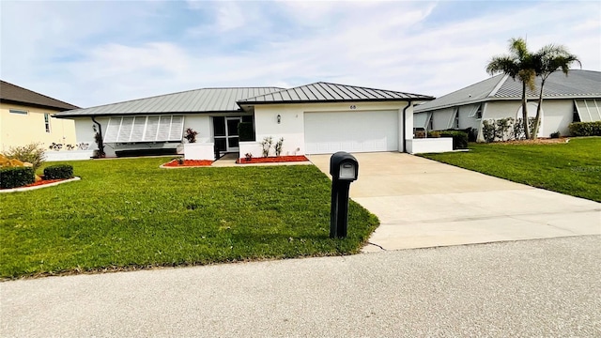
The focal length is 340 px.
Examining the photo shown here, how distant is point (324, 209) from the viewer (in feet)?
21.4

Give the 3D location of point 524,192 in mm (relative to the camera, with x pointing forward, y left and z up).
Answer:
(8164, -5328, -547)

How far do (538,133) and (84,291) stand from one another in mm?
26770

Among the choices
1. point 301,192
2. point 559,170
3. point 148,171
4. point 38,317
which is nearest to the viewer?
point 38,317

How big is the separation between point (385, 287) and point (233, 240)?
2.27 meters

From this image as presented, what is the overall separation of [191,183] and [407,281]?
24.7 feet

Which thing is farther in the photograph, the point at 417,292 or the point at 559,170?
the point at 559,170

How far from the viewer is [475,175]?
10656 millimetres

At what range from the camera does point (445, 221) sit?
5.96 meters

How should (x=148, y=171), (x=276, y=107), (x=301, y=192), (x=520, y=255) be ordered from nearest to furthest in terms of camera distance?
(x=520, y=255) < (x=301, y=192) < (x=148, y=171) < (x=276, y=107)

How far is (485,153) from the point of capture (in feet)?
51.4

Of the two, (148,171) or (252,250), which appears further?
(148,171)

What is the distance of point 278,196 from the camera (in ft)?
25.5

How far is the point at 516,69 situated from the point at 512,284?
787 inches

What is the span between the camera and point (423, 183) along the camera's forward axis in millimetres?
9500

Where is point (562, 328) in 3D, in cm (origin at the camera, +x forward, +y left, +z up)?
(268, -205, -124)

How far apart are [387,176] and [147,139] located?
14684mm

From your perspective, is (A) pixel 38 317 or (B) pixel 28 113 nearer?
(A) pixel 38 317

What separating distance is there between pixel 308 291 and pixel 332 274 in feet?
1.56

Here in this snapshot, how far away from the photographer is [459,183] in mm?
9383

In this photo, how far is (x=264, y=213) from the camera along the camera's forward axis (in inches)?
249

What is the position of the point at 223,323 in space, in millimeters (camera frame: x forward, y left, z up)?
(2875, 649, -1294)

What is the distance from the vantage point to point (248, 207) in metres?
6.84
